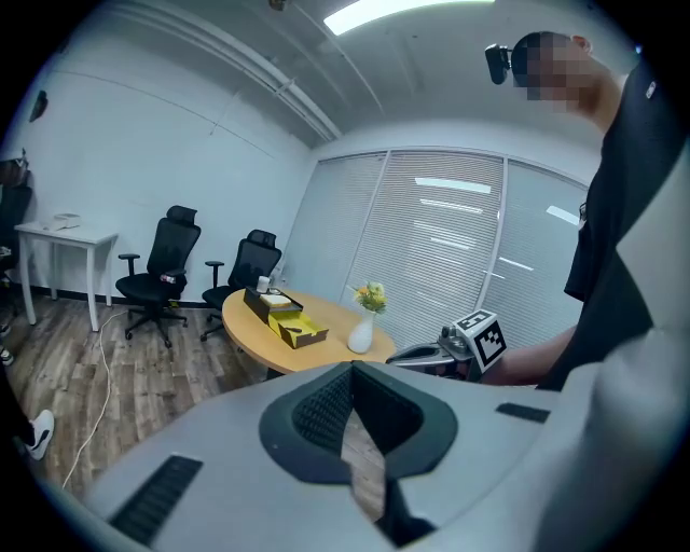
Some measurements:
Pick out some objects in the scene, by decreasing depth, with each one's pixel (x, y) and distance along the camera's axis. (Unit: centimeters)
1. white window blind: [332, 214]; 174.9 cm
2. black office chair: [258, 256]; 171.4 cm
3. white window blind: [429, 232]; 116.9 cm
4. white vase: [361, 336]; 68.7 cm
5. yellow flower bouquet: [371, 297]; 68.4 cm
6. yellow box: [298, 330]; 67.5 cm

